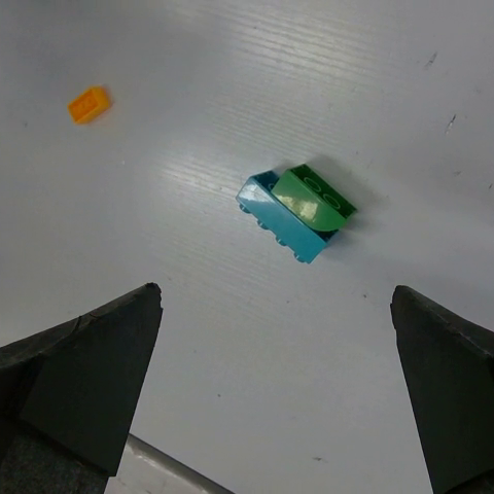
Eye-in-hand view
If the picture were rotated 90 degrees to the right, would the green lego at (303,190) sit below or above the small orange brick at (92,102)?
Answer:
below
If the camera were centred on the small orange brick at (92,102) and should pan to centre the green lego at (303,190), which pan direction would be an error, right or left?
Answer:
left
